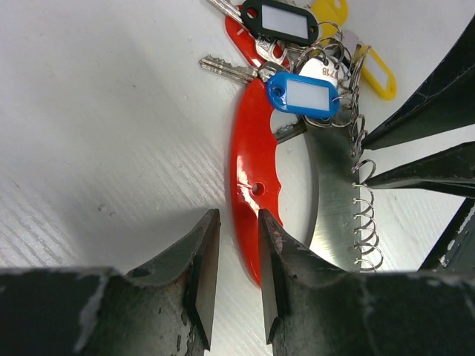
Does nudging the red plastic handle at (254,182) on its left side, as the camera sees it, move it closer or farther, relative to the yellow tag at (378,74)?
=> closer
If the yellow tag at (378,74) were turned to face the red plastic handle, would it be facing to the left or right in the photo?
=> left
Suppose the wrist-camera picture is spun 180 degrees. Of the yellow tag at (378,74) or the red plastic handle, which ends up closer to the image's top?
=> the red plastic handle
